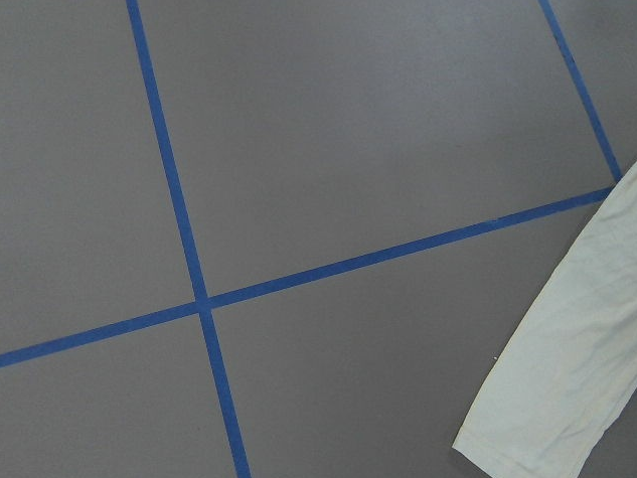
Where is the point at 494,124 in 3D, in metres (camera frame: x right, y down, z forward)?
(0.166, -0.108, 0.441)

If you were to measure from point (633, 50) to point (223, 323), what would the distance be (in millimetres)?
485

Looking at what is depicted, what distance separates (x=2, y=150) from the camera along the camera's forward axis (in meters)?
0.39

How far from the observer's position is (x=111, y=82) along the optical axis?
41.4 centimetres

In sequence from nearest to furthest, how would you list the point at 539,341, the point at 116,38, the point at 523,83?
the point at 539,341
the point at 116,38
the point at 523,83

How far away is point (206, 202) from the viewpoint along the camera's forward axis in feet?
1.31

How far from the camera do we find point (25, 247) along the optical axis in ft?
1.24

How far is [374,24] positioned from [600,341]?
35.4 cm

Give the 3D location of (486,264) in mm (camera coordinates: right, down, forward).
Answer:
(147, 22, 410)

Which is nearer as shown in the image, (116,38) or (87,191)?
(87,191)

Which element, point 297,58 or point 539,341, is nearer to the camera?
point 539,341

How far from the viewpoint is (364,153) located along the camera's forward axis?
1.385 feet

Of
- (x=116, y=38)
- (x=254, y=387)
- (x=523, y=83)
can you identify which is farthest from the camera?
(x=523, y=83)

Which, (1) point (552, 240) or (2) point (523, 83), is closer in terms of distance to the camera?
(1) point (552, 240)

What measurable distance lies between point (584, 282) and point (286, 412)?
28.1 cm

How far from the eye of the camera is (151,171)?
0.40 meters

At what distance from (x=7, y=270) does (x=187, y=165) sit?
164mm

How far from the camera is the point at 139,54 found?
1.384 feet

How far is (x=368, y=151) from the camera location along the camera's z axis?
1.387 feet

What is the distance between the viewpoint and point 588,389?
39.1 centimetres

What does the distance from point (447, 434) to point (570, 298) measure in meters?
0.16

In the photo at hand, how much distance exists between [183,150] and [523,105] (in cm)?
32.0

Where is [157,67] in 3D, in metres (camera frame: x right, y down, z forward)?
(-0.144, -0.153, 0.421)
